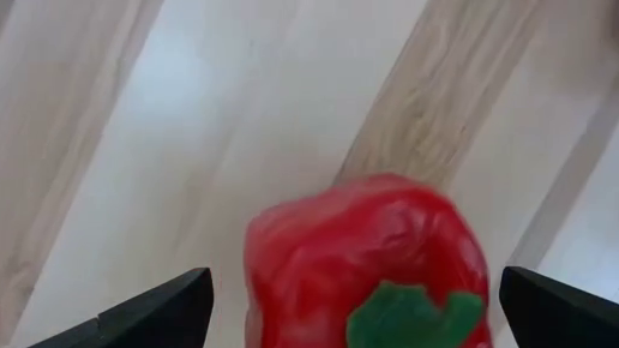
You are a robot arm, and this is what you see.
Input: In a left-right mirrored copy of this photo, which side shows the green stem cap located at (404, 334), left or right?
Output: left
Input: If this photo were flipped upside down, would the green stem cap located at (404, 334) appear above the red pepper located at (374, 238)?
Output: yes
